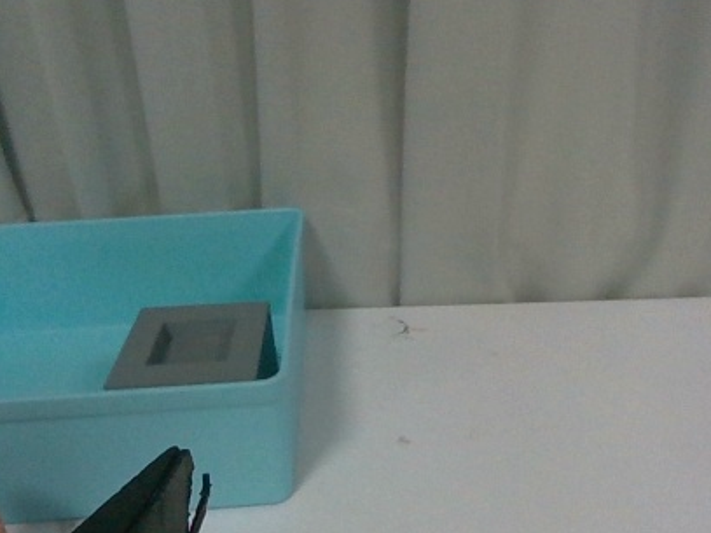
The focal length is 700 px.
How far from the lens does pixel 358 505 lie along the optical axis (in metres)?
0.423

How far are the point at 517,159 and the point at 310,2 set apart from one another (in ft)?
0.643

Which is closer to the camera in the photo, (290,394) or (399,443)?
(290,394)

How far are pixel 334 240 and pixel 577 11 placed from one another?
0.256m

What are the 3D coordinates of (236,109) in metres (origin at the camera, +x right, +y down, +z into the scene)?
(-0.089, -0.119, 0.539)

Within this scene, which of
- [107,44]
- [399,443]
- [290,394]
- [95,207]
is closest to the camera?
[290,394]

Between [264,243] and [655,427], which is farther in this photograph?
[264,243]

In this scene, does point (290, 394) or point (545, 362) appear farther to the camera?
point (545, 362)

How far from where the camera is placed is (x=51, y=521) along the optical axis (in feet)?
1.395

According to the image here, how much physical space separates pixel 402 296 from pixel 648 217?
22.1 cm

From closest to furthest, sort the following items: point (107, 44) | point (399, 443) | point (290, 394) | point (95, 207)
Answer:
point (290, 394) < point (399, 443) < point (107, 44) < point (95, 207)

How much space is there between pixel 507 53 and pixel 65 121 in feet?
1.074

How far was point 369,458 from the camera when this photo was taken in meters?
0.458

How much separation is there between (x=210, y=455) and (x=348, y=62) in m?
0.292

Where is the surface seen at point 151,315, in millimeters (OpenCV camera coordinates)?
(-137, 33, 474)

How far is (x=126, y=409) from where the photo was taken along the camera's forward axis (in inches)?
14.86

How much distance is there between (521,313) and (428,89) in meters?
0.214

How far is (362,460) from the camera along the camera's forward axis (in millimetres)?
457

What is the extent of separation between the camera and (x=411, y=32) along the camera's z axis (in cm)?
48.7

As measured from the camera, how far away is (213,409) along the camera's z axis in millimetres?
380

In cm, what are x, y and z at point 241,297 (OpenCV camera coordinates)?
(-9.7, 2.7, 60.5)

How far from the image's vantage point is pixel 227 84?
52.6 centimetres

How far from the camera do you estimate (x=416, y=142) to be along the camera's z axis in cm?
53.2
